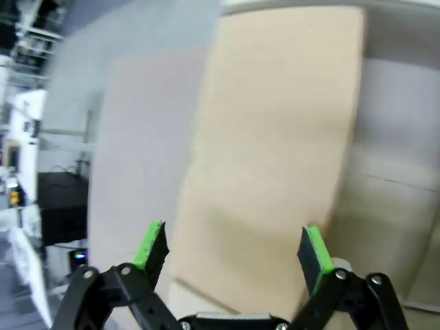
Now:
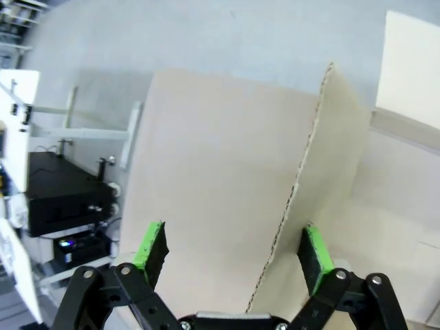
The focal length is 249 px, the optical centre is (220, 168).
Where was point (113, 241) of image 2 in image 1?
hidden
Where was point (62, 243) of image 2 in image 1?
[77, 255]
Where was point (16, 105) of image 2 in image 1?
[27, 123]
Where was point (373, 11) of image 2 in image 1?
out of view
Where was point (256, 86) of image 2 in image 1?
[175, 50]
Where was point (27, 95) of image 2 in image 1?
[34, 111]
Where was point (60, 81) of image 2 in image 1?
[76, 105]
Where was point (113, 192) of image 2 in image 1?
hidden
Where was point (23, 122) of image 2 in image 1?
[32, 136]
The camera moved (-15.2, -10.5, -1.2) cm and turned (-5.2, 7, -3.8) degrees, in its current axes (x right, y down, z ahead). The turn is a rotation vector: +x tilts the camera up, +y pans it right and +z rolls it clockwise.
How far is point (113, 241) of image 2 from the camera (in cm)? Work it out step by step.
Same point in image 1: hidden, so can't triangulate
Depth: about 168.5 cm
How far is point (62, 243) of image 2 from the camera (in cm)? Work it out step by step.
Same point in image 1: (77, 255)
Lens distortion: too large to triangulate
Depth: about 149.0 cm
